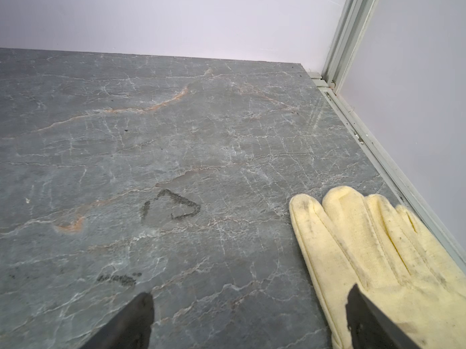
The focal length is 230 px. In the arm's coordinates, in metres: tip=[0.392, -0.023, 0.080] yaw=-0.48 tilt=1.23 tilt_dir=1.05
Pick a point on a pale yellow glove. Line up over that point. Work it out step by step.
Pale yellow glove: at (387, 261)
Where the gripper would land: (237, 341)
Offset right in the image ≈ 0.120 m
Offset up in the image ≈ 0.050 m
Image right, in the arm's axes = (cos(yaw), sin(yaw)) = (cos(-0.48), sin(-0.48)) = (0.887, -0.462)
Image up, in the arm's axes = (-sin(yaw), cos(yaw)) = (0.462, 0.887)
Move = offset right × image right + offset up × image up = 0.120 × (0.887, -0.462) + 0.050 × (0.462, 0.887) = (0.130, -0.011) m
Target = tip + move = (0.392, -0.023) + (0.130, -0.011) = (0.522, -0.034) m
Length of the move = √(0.130² + (-0.011)²) = 0.130 m
Lined up already (within 0.02 m)? 0.130 ≥ 0.02, so no
